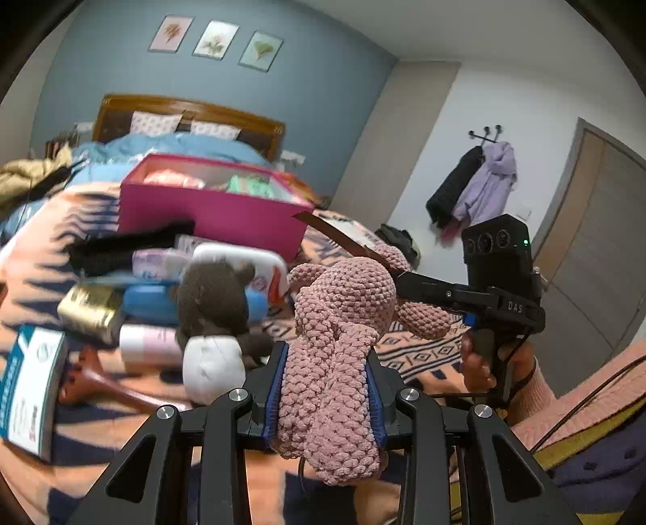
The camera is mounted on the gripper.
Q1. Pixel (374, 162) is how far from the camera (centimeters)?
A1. 220.3

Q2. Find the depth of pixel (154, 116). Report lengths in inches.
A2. 49.7

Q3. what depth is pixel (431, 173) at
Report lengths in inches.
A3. 67.0

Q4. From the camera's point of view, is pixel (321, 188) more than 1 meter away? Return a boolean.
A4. true

